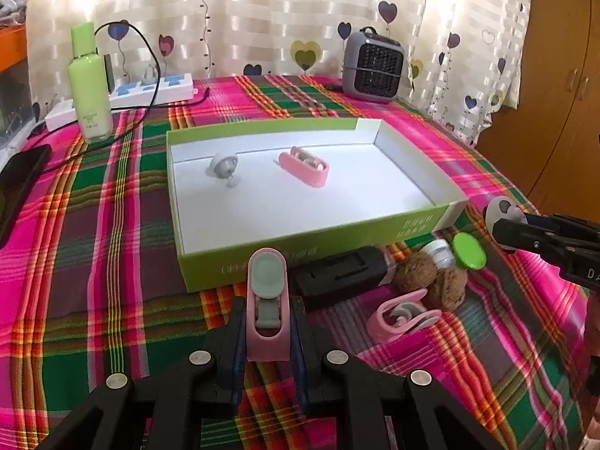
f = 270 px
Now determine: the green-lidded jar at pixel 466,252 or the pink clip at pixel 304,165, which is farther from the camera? The pink clip.
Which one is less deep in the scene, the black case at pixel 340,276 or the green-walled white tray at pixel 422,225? The black case.
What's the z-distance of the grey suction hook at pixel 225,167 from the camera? 22.1 cm.
